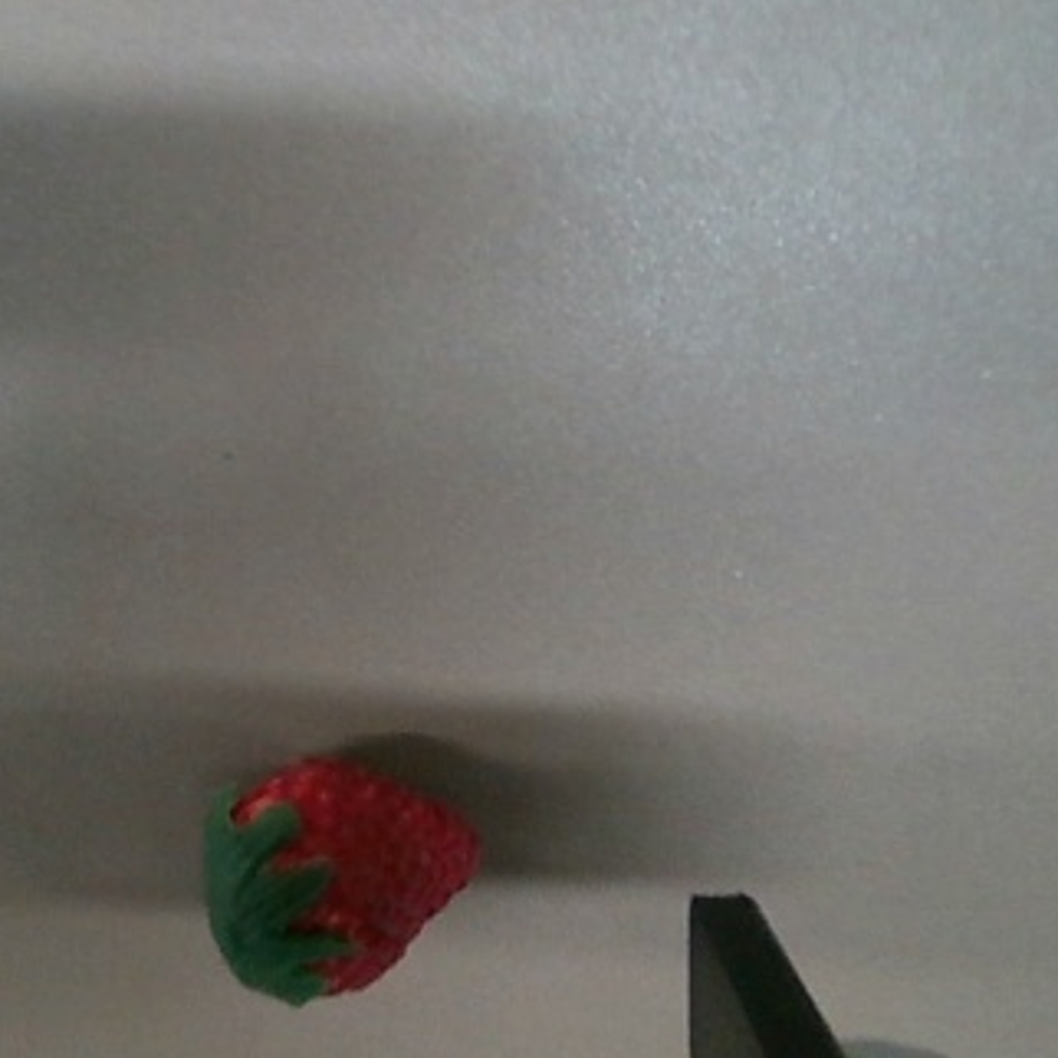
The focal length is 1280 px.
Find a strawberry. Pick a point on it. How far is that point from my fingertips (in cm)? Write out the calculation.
Where the fingertips would meet: pixel (318, 924), depth ~ 16.4 cm
Strawberry: pixel (333, 865), depth ~ 17.2 cm
Forward = object depth - fingertip depth = 17.2 - 16.4 = 0.8 cm
Right of the fingertips ~ 0.1 cm
Down from the fingertips ~ -0.5 cm
Total distance = sqrt(forward**2 + right**2 + down**2) = sqrt(0.8**2 + 0.1**2 + (-0.5)**2) = 0.9 cm
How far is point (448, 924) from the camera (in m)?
0.198
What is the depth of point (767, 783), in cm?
19.3
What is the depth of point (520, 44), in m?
0.173
